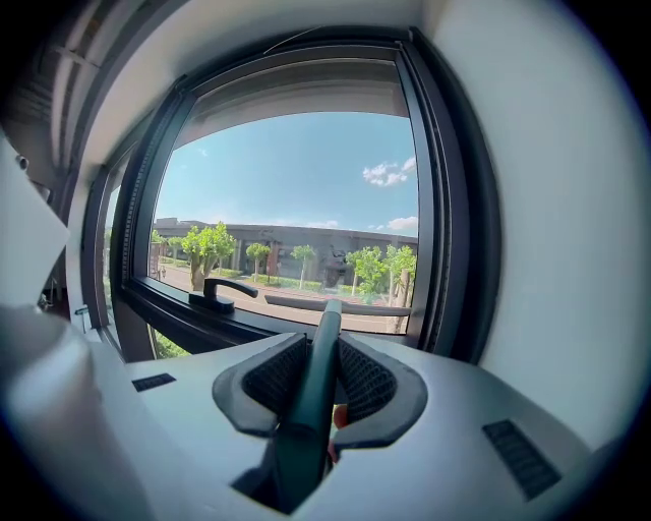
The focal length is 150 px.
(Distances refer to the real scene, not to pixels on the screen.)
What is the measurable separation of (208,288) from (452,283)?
16.24 inches

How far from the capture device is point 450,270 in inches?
6.35

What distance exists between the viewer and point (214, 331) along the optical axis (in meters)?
0.228

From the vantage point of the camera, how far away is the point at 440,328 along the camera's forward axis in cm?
16.2

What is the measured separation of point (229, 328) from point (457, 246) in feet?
1.185

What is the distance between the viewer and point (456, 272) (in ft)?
0.516

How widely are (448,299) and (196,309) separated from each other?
0.429 metres

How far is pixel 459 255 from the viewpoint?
0.156 m

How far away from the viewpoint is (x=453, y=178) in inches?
6.23

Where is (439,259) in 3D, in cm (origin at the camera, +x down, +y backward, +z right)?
(0.3, -18.1, 16.2)

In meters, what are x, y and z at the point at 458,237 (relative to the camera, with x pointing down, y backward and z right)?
(-0.026, -0.157, 0.173)

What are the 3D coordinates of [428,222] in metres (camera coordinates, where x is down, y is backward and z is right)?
(-0.055, -0.208, 0.165)

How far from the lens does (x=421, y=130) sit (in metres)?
0.204

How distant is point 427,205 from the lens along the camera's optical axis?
0.689 ft

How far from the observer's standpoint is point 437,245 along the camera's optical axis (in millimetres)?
189
